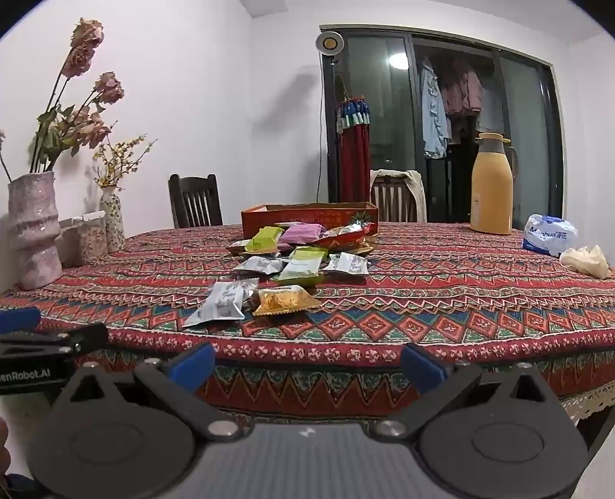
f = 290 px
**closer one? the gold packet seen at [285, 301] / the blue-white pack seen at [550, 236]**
The gold packet.

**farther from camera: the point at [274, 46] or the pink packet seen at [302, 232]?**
The point at [274, 46].

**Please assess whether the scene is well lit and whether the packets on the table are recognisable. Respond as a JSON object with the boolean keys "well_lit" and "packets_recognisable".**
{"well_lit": true, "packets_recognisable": true}

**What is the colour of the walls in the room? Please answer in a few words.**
The walls are white.

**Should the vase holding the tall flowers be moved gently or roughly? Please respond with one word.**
Gently

